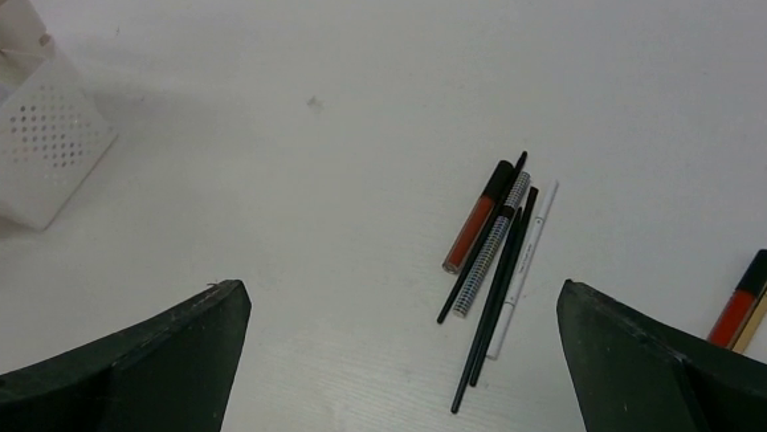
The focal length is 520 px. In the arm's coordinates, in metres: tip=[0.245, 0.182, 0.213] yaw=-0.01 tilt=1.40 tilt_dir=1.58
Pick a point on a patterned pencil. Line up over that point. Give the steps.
Patterned pencil: at (497, 241)
Spot straight below the gripper: (452, 425)
Error right in the picture ≈ 0.040 m
Error up in the picture ≈ 0.126 m
Picture right, in the arm's axes = (cos(yaw), sin(yaw)) = (cos(-0.01), sin(-0.01)) = (1.000, -0.010)
Picture up, in the arm's axes = (-sin(yaw), cos(yaw)) = (0.010, 1.000)
Move = error right × picture right + error up × picture up = 0.040 × (1.000, -0.010) + 0.126 × (0.010, 1.000) = (0.041, 0.126) m
Target = tip + move = (0.245, 0.182) + (0.041, 0.126) = (0.286, 0.308) m
Distance to move = √(0.041² + 0.126²) = 0.133 m
Lined up before the move (within 0.02 m)? 0.133 ≥ 0.02, so no
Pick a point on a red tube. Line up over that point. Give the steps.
Red tube: at (477, 223)
Spot straight below the gripper: (452, 425)
Error right in the picture ≈ 0.027 m
Error up in the picture ≈ 0.142 m
Picture right, in the arm's axes = (cos(yaw), sin(yaw)) = (cos(-0.01), sin(-0.01)) = (1.000, -0.010)
Picture up, in the arm's axes = (-sin(yaw), cos(yaw)) = (0.010, 1.000)
Move = error right × picture right + error up × picture up = 0.027 × (1.000, -0.010) + 0.142 × (0.010, 1.000) = (0.028, 0.142) m
Target = tip + move = (0.245, 0.182) + (0.028, 0.142) = (0.273, 0.324) m
Distance to move = √(0.028² + 0.142²) = 0.145 m
Lined up before the move (within 0.02 m)? 0.145 ≥ 0.02, so no
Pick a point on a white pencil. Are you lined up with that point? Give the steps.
White pencil: at (526, 263)
Spot straight below the gripper: (452, 425)
Error right in the picture ≈ 0.059 m
Error up in the picture ≈ 0.109 m
Picture right, in the arm's axes = (cos(yaw), sin(yaw)) = (cos(-0.01), sin(-0.01)) = (1.000, -0.010)
Picture up, in the arm's axes = (-sin(yaw), cos(yaw)) = (0.010, 1.000)
Move = error right × picture right + error up × picture up = 0.059 × (1.000, -0.010) + 0.109 × (0.010, 1.000) = (0.060, 0.108) m
Target = tip + move = (0.245, 0.182) + (0.060, 0.108) = (0.305, 0.290) m
Distance to move = √(0.060² + 0.108²) = 0.124 m
Lined up (within 0.02 m)? 0.124 ≥ 0.02, so no
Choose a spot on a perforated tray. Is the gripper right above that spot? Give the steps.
Perforated tray: at (32, 142)
Spot straight below the gripper: (452, 425)
Error right in the picture ≈ -0.337 m
Error up in the picture ≈ 0.221 m
Picture right, in the arm's axes = (cos(yaw), sin(yaw)) = (cos(-0.01), sin(-0.01)) = (1.000, -0.010)
Picture up, in the arm's axes = (-sin(yaw), cos(yaw)) = (0.010, 1.000)
Move = error right × picture right + error up × picture up = -0.337 × (1.000, -0.010) + 0.221 × (0.010, 1.000) = (-0.335, 0.224) m
Target = tip + move = (0.245, 0.182) + (-0.335, 0.224) = (-0.090, 0.406) m
Distance to move = √((-0.335)² + 0.224²) = 0.403 m
Lined up (within 0.02 m)? 0.403 ≥ 0.02, so no
